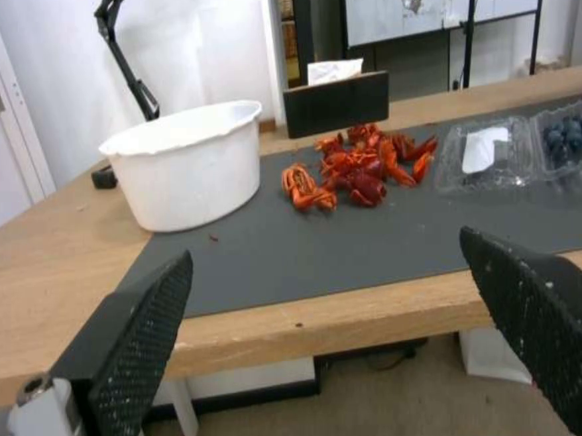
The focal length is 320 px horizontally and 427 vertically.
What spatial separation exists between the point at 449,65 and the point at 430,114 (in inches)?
97.97

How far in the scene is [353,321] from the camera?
0.247 m

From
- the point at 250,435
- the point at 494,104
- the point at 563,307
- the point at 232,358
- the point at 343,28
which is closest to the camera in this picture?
the point at 563,307

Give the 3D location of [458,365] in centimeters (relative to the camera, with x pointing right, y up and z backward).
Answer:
(61.1, -40.4, -115.7)

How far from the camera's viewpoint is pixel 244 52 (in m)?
0.789

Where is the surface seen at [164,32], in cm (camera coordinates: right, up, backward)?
(-31.5, 34.7, -80.7)

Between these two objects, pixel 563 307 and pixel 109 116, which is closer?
pixel 563 307

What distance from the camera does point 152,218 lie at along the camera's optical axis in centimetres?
42.0

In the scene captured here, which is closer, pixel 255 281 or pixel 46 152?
pixel 255 281

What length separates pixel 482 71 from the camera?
285.4 cm

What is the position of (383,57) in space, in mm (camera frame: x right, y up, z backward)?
(792, 1034, -2754)

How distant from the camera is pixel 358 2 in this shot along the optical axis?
7.741 ft

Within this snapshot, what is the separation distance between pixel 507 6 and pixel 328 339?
9.873ft

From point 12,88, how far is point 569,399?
96.7cm

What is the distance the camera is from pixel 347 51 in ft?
8.427

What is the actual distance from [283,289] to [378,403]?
980mm

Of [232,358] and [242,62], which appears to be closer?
[232,358]

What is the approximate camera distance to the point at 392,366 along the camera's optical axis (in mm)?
1207

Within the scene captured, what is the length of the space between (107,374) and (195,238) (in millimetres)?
341

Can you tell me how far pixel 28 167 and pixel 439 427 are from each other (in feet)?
4.134

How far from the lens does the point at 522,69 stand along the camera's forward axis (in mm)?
2842

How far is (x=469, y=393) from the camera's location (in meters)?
1.072

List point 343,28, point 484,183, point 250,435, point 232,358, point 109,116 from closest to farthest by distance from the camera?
1. point 232,358
2. point 484,183
3. point 109,116
4. point 250,435
5. point 343,28
